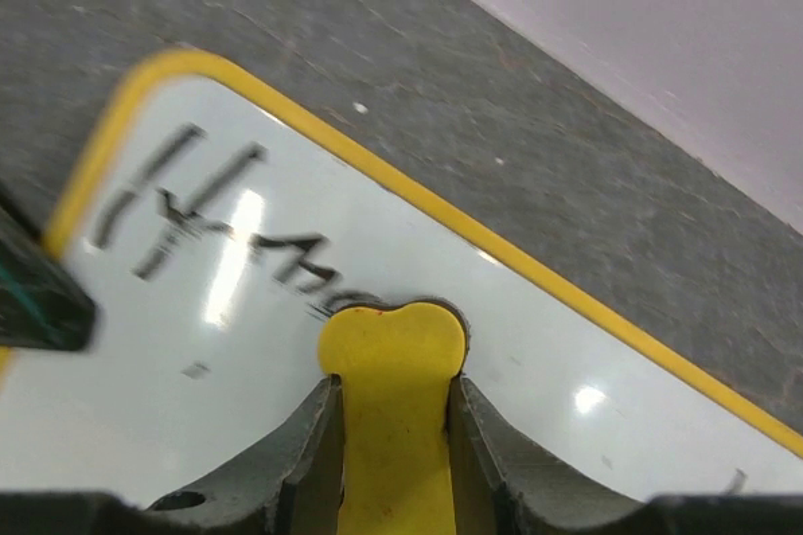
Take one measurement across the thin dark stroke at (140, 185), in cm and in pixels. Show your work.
True span ≈ 4.1 cm
Opposite edges: (91, 242), (194, 125)
Span in the image = sqrt((194 - 91)^2 + (242 - 125)^2) = 156 px
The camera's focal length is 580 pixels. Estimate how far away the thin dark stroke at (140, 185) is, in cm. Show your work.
Distance = focal length * true span / span in the image = 580 * 4.1 / 156 = 15.2 cm
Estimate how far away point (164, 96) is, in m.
0.140
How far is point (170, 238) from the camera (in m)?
0.148
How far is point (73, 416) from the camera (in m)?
0.159
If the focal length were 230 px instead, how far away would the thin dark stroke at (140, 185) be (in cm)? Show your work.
Distance = focal length * true span / span in the image = 230 * 4.1 / 156 = 6.0 cm
